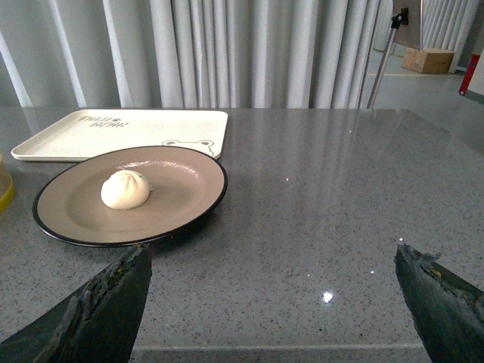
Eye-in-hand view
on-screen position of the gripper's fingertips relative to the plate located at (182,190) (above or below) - Below.
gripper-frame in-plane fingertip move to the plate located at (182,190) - 89 millimeters left / 140 millimeters down.
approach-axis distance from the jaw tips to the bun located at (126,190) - 232 millimeters.
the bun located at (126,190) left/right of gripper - Left.
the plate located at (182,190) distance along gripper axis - 273 millimeters.
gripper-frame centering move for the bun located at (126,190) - 147 millimeters left / 115 millimeters down.
